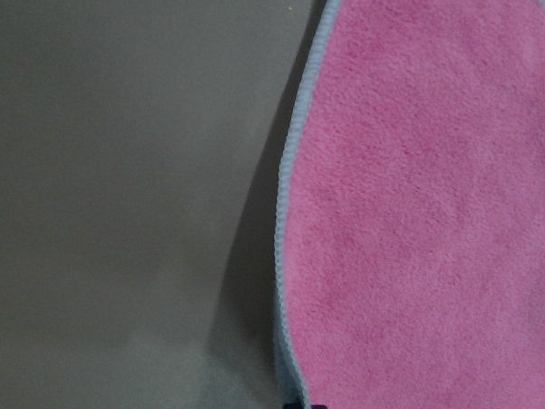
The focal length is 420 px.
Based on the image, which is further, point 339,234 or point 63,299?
point 339,234

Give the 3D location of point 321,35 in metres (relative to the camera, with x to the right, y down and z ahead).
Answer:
(0.020, -0.067, 0.168)

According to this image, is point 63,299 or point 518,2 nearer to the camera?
point 63,299

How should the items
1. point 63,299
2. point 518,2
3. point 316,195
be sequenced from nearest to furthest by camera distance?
point 63,299 → point 316,195 → point 518,2

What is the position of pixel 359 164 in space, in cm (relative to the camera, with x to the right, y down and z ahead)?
(3.7, -1.7, 18.0)

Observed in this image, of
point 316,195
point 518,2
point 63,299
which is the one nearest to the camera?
point 63,299

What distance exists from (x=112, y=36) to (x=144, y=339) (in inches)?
4.32

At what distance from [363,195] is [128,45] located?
0.358ft

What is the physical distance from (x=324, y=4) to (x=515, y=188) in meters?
0.132

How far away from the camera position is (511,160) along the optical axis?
0.210 meters

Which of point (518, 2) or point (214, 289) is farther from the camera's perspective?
point (518, 2)

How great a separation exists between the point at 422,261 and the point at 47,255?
155 mm

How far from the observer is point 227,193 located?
165mm

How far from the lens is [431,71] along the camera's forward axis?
0.189 m

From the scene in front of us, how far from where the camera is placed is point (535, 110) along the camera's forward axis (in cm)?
21.1

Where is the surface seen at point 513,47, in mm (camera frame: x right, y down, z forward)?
(116, -76, 202)

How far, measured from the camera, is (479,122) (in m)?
0.200

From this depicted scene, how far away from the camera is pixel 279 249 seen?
0.170 m

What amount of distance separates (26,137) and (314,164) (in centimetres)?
10.5

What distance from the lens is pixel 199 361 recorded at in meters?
0.169

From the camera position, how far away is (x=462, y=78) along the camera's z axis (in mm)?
194

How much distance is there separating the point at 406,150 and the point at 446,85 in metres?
0.036

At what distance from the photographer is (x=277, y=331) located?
0.563ft
